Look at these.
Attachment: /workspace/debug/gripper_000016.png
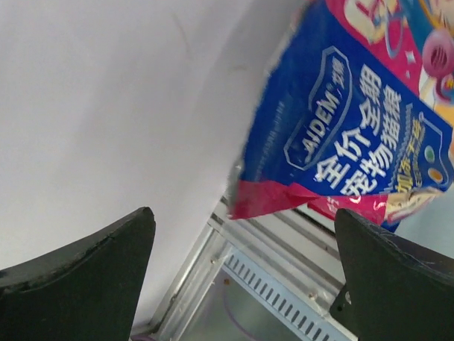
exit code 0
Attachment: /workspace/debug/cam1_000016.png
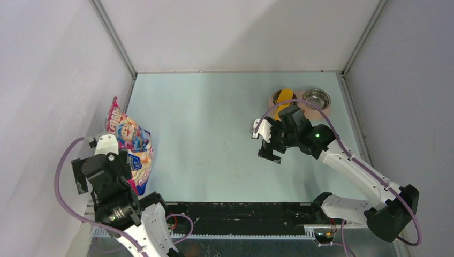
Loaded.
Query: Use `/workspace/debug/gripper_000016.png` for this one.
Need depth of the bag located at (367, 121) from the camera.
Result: Its depth is about 18.5 centimetres.
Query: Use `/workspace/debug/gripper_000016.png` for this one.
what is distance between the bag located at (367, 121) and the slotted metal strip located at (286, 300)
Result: Around 30.4 centimetres, point to point.
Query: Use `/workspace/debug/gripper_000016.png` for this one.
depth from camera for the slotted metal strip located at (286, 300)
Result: About 41.4 centimetres.
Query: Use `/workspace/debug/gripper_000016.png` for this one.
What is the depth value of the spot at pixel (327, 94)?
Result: Roughly 17.3 centimetres.
